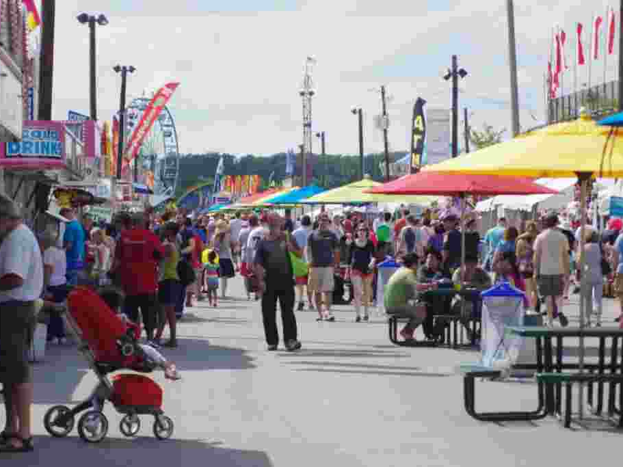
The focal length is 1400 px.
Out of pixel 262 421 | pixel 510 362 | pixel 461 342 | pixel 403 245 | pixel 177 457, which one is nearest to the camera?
pixel 177 457

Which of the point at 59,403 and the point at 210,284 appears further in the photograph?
the point at 210,284

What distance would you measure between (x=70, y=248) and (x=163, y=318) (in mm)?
1968

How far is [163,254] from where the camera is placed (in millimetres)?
17059

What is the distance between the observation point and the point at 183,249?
23821 mm

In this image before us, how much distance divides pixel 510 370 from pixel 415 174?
8.63 meters

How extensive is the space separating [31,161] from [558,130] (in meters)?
12.9

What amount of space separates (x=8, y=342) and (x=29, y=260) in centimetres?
58

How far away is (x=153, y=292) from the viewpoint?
17276mm

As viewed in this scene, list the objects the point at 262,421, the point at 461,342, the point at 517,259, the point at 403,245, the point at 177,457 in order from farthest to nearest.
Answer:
the point at 403,245 → the point at 517,259 → the point at 461,342 → the point at 262,421 → the point at 177,457

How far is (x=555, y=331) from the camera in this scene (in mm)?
11030

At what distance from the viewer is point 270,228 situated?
1754 centimetres

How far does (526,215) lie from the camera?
54.8 meters

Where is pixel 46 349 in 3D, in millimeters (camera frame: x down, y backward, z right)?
(1471, -17620, -3358)

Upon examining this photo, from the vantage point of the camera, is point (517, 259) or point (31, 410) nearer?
point (31, 410)

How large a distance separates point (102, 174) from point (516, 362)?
34619 millimetres

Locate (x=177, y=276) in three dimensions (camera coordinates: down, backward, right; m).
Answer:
(0.58, -18.73, -1.80)

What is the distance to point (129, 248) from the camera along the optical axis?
17.0 meters

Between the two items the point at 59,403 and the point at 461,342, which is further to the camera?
the point at 461,342

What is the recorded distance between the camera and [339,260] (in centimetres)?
2965

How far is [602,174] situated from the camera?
38.4 ft

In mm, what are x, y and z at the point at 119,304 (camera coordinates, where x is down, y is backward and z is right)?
(659, -12903, -1780)

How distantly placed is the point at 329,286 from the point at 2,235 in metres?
13.8
